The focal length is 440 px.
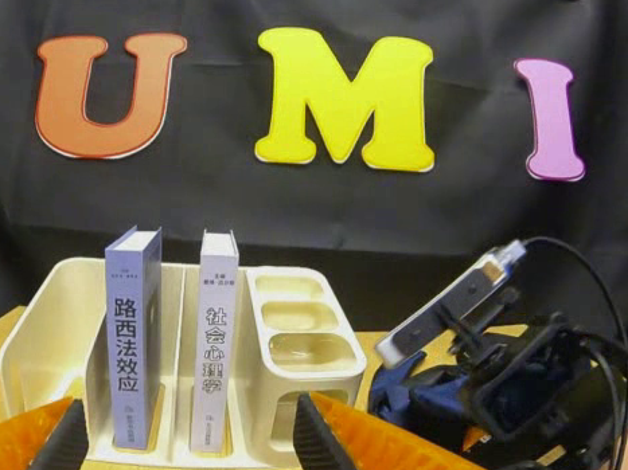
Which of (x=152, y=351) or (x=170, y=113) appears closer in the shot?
(x=152, y=351)

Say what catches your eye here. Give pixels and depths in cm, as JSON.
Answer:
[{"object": "white book", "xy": [215, 340], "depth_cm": 37.8}, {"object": "cream bookshelf", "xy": [41, 326], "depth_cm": 39.0}, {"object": "grey-blue book", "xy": [132, 340], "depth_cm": 35.4}]

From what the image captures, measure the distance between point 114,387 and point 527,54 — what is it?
1054 mm

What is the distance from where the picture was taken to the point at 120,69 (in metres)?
0.72

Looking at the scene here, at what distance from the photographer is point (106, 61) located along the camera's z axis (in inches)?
28.05

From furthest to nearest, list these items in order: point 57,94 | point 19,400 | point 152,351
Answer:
point 57,94
point 152,351
point 19,400

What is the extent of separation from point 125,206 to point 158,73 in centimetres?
30.5

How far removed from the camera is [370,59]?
0.81 meters

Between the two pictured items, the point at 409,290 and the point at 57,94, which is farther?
the point at 409,290

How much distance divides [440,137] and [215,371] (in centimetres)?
68.3

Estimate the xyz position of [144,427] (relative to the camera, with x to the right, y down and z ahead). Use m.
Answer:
(-0.158, 0.225, 0.370)

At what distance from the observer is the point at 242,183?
2.560 ft

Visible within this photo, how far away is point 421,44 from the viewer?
0.83m

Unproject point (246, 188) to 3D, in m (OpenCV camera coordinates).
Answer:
(-0.122, -0.097, 0.782)

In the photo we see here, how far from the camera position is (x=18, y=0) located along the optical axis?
64.8cm

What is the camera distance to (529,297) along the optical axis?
908 mm

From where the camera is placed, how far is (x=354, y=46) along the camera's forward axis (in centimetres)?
81.2

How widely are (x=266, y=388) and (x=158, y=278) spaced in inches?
7.62
